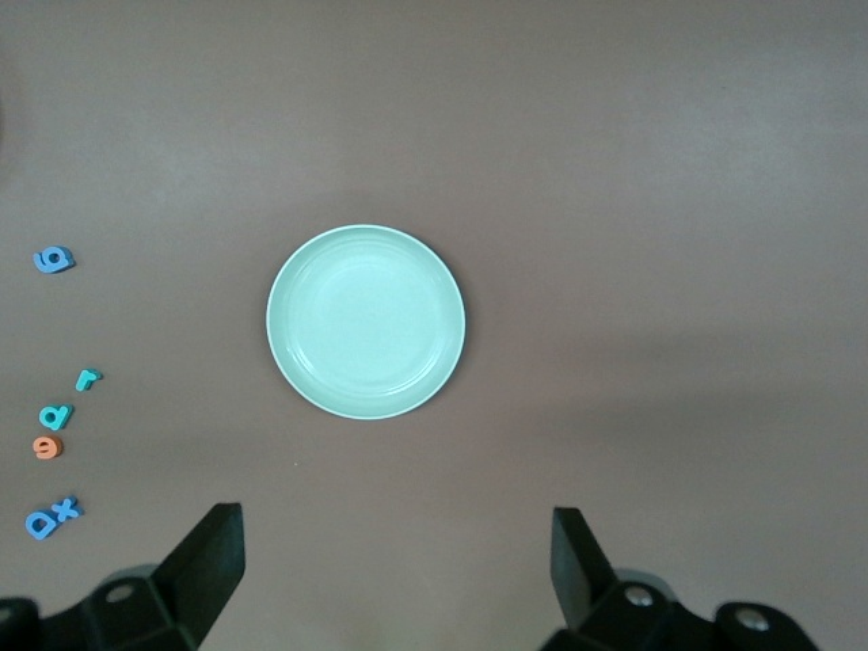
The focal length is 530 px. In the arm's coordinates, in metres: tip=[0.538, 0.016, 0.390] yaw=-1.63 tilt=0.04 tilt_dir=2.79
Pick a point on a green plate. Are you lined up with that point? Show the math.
Green plate: pixel (365, 322)
Where the gripper would land: (427, 328)
Offset right in the image ≈ -0.065 m
Offset up in the image ≈ 0.008 m
Image right, in the arm's axes = (cos(yaw), sin(yaw)) = (cos(-1.63), sin(-1.63)) = (-0.059, -0.998)
Image up, in the arm's axes = (-sin(yaw), cos(yaw)) = (0.998, -0.059)
Move = offset right · image right + offset up · image up = -0.065 · (-0.059, -0.998) + 0.008 · (0.998, -0.059) = (0.012, 0.064) m
New position = tip + move = (0.538, 0.016) + (0.012, 0.064) = (0.550, 0.080) m
Length of the move = √(0.012² + 0.064²) = 0.065 m
Lined up (within 0.02 m)? 0.065 ≥ 0.02, so no
